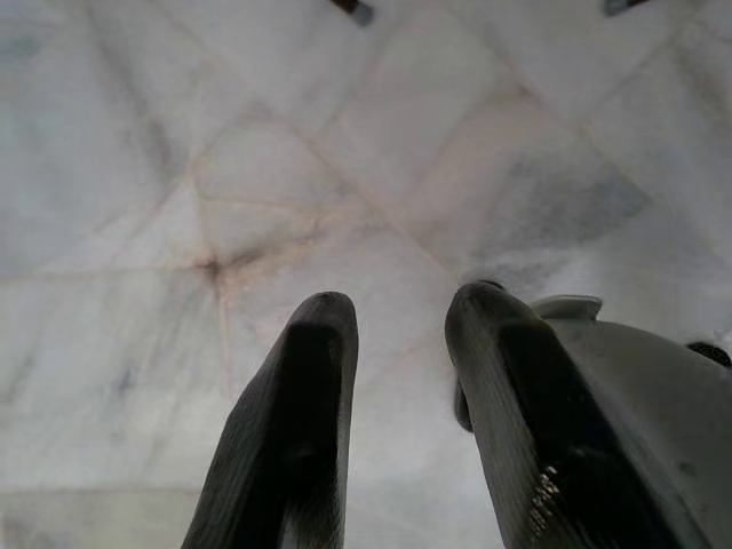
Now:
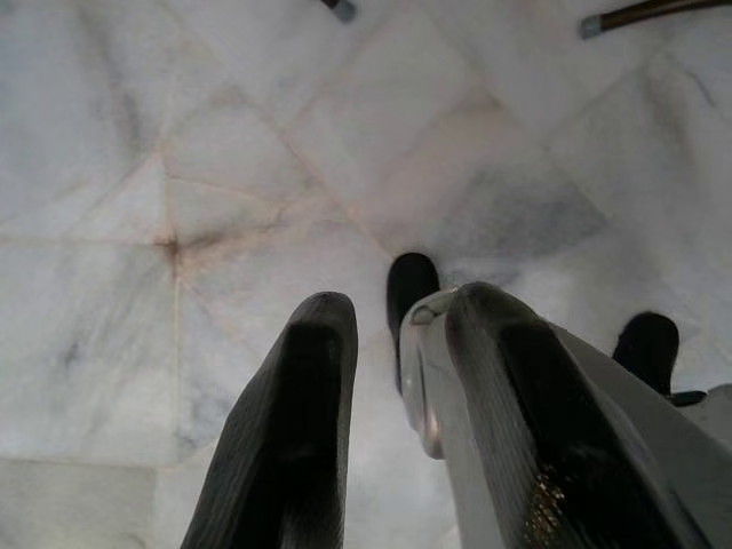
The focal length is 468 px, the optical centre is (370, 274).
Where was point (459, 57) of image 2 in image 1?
[482, 49]
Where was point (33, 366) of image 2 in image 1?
[89, 398]
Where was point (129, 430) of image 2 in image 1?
[189, 453]
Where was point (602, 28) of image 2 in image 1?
[628, 3]
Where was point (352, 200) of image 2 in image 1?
[388, 204]
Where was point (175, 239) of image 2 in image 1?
[214, 260]
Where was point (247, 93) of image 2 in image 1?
[272, 107]
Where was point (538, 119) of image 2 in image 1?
[569, 103]
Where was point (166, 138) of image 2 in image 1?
[196, 161]
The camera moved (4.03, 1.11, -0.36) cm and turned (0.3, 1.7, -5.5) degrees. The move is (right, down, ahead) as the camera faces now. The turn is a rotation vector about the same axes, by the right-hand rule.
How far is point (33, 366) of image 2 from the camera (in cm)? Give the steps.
In image 1: (89, 398)
Lens distortion: small
Corrected for the turn = (89, 398) rotated by (-0.3, -1.7, 5.5) degrees = (58, 374)
Parallax in x = 58 - 33 = 25 px
Pixels from centre = 58 - 370 = -312 px
Depth = (focal length * move right - pixels from centre * move ahead) / parallax = (468 * 4.03 - (-312) * (-0.36)) / 25 = (1886.04 - 112.32) / 25 = 1773.72 / 25 = 70.9 cm
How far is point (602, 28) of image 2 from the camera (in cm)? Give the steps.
In image 1: (628, 3)
Lens distortion: small
Corrected for the turn = (628, 3) rotated by (-0.3, -1.7, 5.5) degrees = (634, 35)
Parallax in x = 634 - 602 = 32 px
Pixels from centre = 634 - 370 = 264 px
Depth = (focal length * move right - pixels from centre * move ahead) / parallax = (468 * 4.03 - 264 * (-0.36)) / 32 = (1886.04 - (-95.04)) / 32 = 1981.08 / 32 = 61.9 cm
